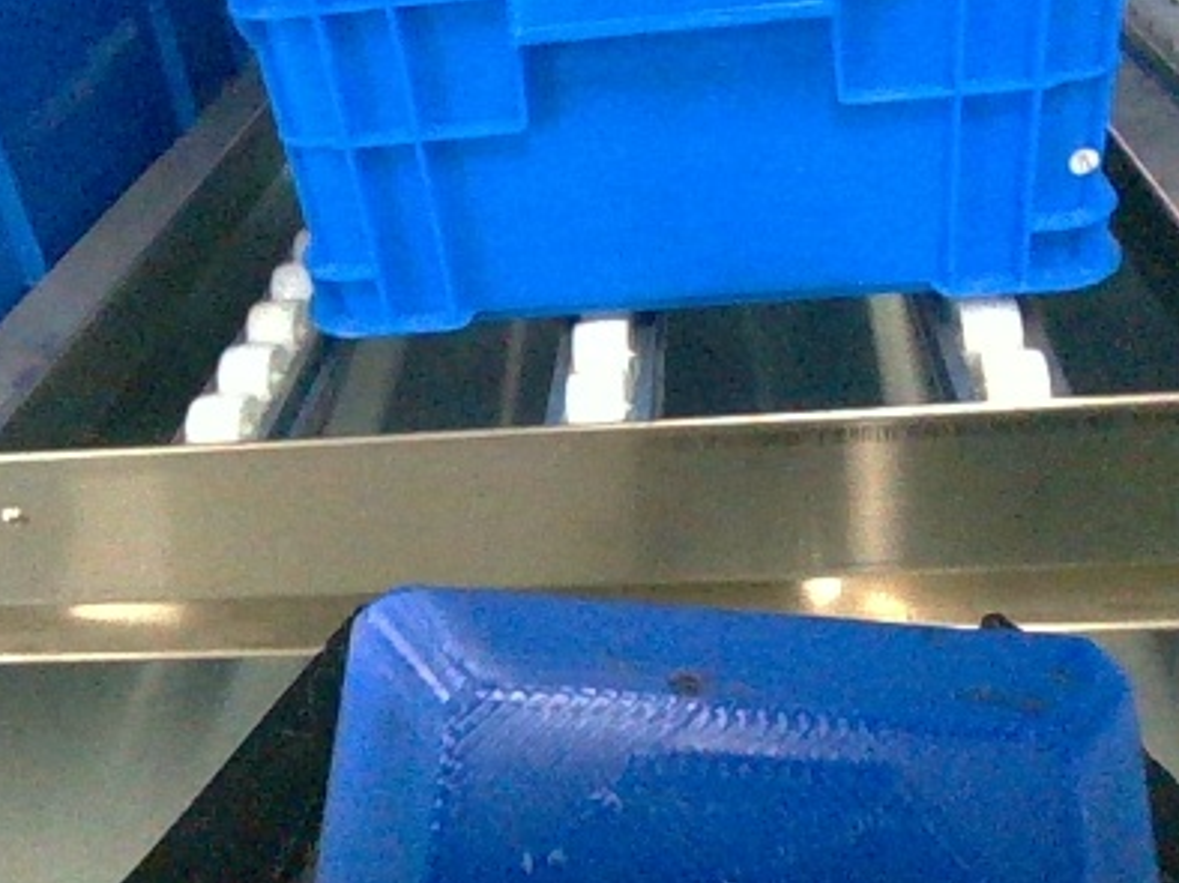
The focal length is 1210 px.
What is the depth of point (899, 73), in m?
0.402
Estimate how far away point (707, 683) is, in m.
0.066
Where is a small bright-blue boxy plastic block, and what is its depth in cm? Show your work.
Position in the image: (725, 827)
Endpoints: (324, 812), (1150, 812)
Size in the image = 1150 − 324 = 826 px
Actual size ≈ 4.5 cm
Depth = focal length × actual size / size in the image = 1210 × 4.5 / 826 = 6.6 cm
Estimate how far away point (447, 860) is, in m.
0.060
